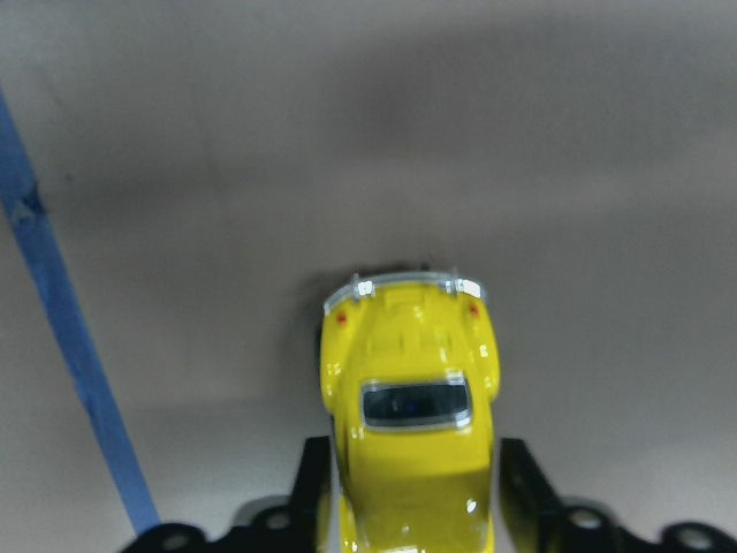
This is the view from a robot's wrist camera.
Please report the distance between the lens and the surface at (156, 205). Use meters. Reply in plain English.
Answer: 0.140 m.
How far does the surface at (50, 325) lie from the point of view of this shot? Use meters. Reply in plain English.
Answer: Close to 0.155 m.
Please give distance of the surface at (50, 325) from the surface at (351, 54). Use meters. Reply in plain English.
Answer: 0.115 m
How far away from the viewer does the surface at (263, 126) sit? Use meters. Reply in plain English.
Answer: I'd estimate 0.132 m.
From where this photo was taken, how far away is the surface at (314, 278)? Use meters. Reply in plain English.
Answer: Its depth is about 0.151 m.
